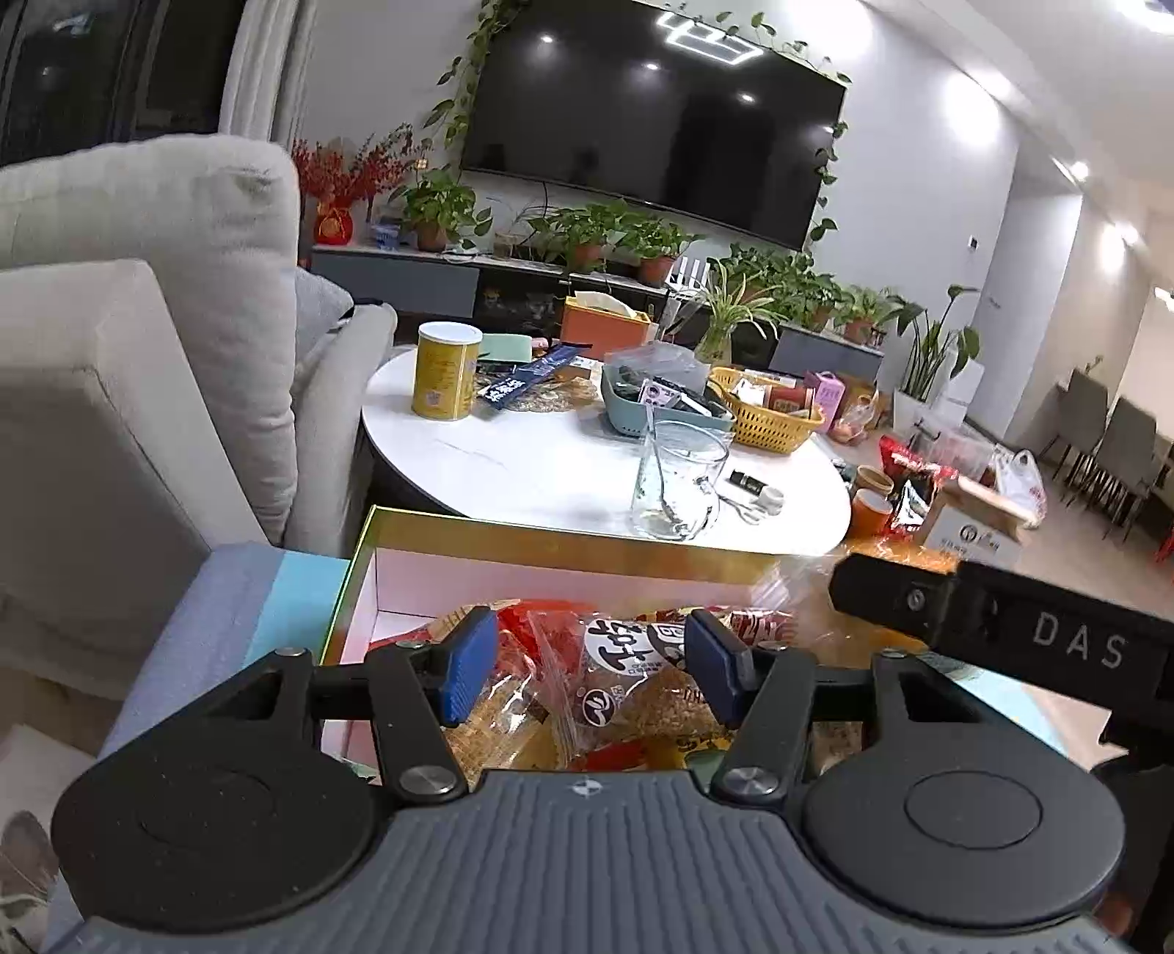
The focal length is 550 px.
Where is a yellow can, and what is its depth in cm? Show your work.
Location: (446, 371)
Edge pixels: (415, 368), (475, 374)
Apparent size = √((475 − 415)² + (374 − 368)²) = 60 px
True size ≈ 8.0 cm
Depth = focal length × true size / apparent size = 550 × 8.0 / 60 = 73.3 cm
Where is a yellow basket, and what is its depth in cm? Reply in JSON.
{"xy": [771, 419], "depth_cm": 81.7}
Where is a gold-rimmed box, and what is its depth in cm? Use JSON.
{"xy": [558, 544], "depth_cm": 26.6}
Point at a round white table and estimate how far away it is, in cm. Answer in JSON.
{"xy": [558, 470], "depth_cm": 66.9}
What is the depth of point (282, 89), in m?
1.405
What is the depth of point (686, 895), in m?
0.042
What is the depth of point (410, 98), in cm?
169.0
